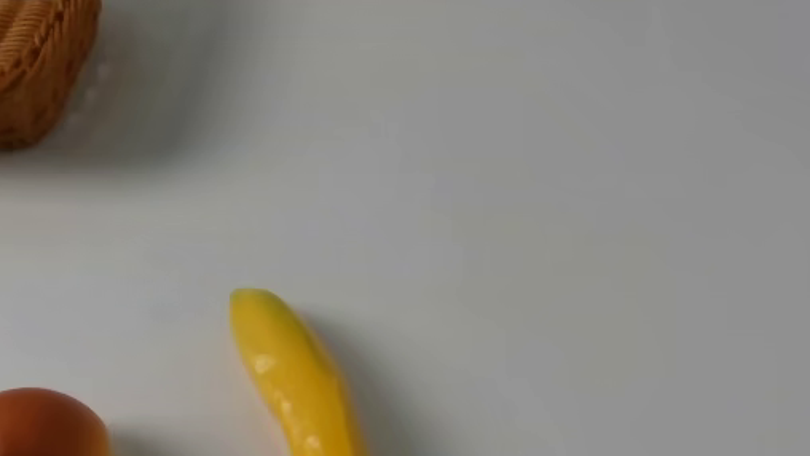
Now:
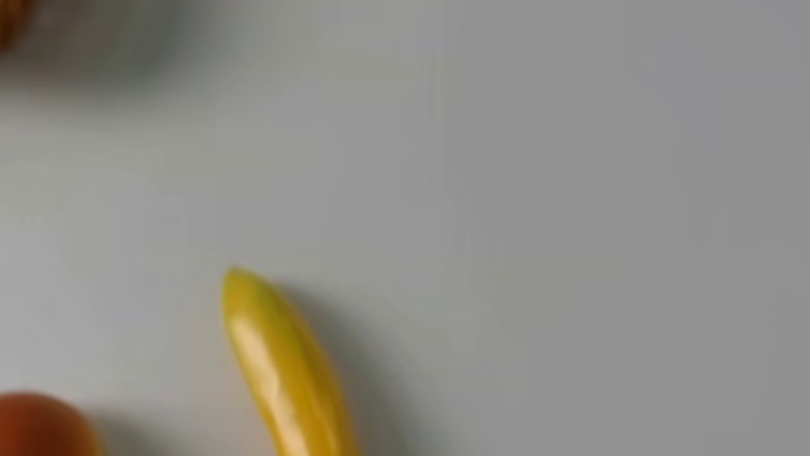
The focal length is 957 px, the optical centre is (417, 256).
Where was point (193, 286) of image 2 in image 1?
[204, 317]
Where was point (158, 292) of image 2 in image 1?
[169, 324]
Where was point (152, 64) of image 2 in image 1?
[167, 148]
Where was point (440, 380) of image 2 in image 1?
[449, 382]
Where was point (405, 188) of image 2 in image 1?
[404, 228]
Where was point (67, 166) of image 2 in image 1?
[86, 229]
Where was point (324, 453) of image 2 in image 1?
[334, 420]
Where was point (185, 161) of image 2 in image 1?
[197, 219]
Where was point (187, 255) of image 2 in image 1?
[198, 292]
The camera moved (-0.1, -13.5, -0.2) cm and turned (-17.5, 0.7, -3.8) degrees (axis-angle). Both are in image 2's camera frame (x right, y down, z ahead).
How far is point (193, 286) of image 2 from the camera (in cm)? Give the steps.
Match in image 1: (204, 317)
Lens distortion: small
Without the rotation = (204, 317) rotated by (17.5, -0.7, 3.8) degrees = (191, 5)
Disparity in y = 5 - 286 = -281 px
Pixels from centre = 5 - 256 = -251 px
Depth = (focal length * move down - pixels from centre * move ahead) / disparity = (957 * (-13.5) - (-251) * (-0.2)) / (-281) = (-12919.5 - 50.2) / (-281) = -12969.7 / (-281) = 46.2 cm
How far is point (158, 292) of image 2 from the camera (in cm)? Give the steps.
Match in image 1: (169, 324)
Lens distortion: small
Without the rotation = (169, 324) rotated by (17.5, -0.7, 3.8) degrees = (155, 9)
Disparity in y = 9 - 292 = -283 px
Pixels from centre = 9 - 256 = -247 px
Depth = (focal length * move down - pixels from centre * move ahead) / disparity = (957 * (-13.5) - (-247) * (-0.2)) / (-283) = (-12919.5 - 49.4) / (-283) = -12968.9 / (-283) = 45.8 cm
